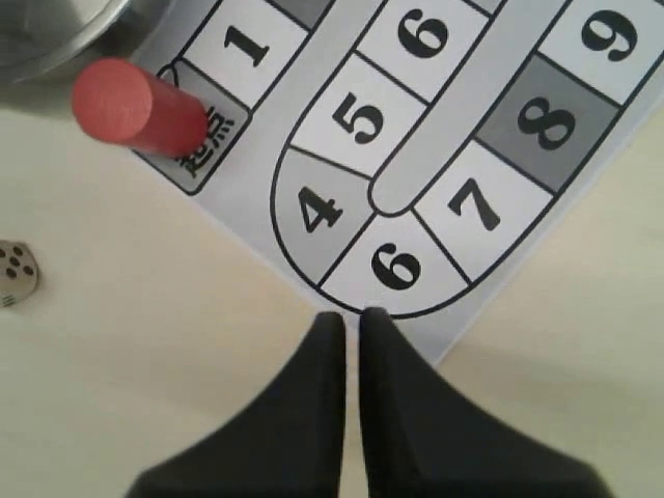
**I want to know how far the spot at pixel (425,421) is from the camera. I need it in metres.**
0.069 m.

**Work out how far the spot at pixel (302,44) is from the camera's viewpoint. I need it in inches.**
9.6 in.

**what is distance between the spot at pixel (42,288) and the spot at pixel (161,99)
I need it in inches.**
5.2 in.

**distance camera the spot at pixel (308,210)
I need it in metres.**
0.246 m.

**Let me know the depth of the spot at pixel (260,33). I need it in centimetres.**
24.6 cm.

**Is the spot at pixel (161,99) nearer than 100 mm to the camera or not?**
Nope.

